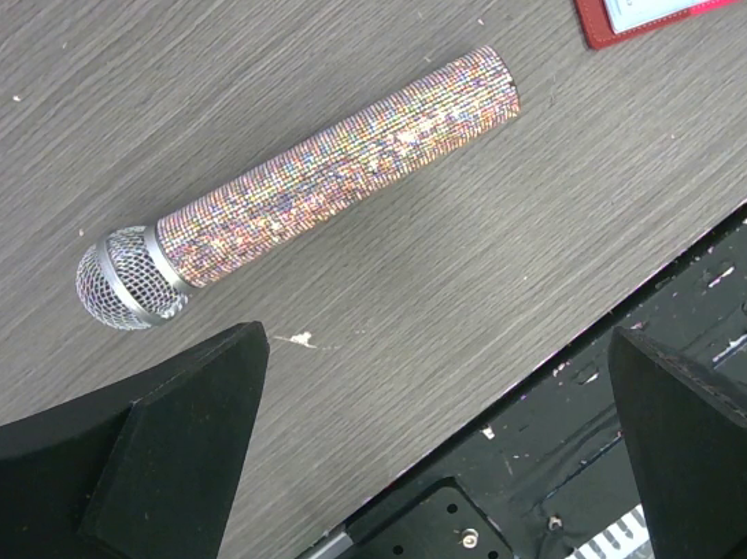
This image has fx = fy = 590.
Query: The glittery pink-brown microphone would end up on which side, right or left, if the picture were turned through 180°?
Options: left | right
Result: right
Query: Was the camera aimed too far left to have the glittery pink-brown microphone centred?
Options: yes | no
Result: no
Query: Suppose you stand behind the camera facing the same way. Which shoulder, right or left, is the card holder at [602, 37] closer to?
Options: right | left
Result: right
